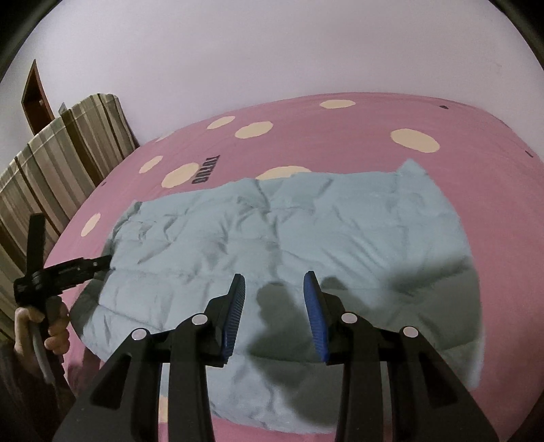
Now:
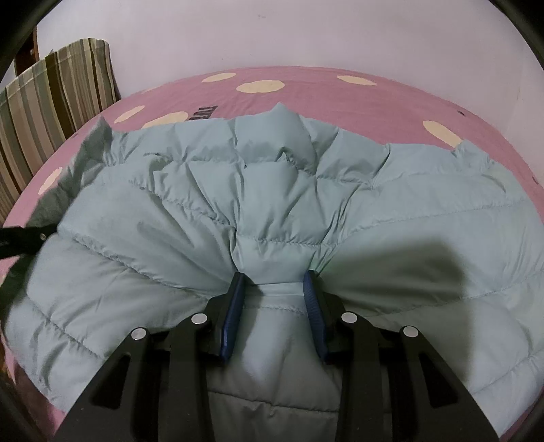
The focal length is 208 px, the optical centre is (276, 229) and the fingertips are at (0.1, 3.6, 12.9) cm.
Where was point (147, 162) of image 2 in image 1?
[163, 221]
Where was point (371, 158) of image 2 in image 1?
[313, 192]
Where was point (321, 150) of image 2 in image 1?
[267, 196]
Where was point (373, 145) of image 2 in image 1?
[317, 181]
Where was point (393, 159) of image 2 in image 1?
[332, 190]
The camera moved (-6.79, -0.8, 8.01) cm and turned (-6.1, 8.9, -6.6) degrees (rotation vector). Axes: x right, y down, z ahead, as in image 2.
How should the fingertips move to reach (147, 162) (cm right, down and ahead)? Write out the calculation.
Same point in image 1: (163, 221)
Lens distortion: too large to triangulate
Depth by eye ≈ 13.9 cm
Right of the camera ≈ -10.4 cm
Down from the camera ≈ -5.4 cm
From the fingertips = (right, down, depth) - fingertips = (-10.4, -5.4, 13.9) - (0.1, 3.6, 12.9) = (-10.5, -9.0, 1.0) cm
Is that point where the fingertips would close? no
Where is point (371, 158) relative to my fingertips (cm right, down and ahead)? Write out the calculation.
Same point in image 1: (313, 192)
Lens distortion: too large to triangulate
Depth by eye ≈ 14.3 cm
Right of the camera ≈ 7.4 cm
Down from the camera ≈ -5.5 cm
From the fingertips = (right, down, depth) - fingertips = (7.4, -5.5, 14.3) - (0.1, 3.6, 12.9) = (7.3, -9.1, 1.4) cm
Is that point where the fingertips would close? no
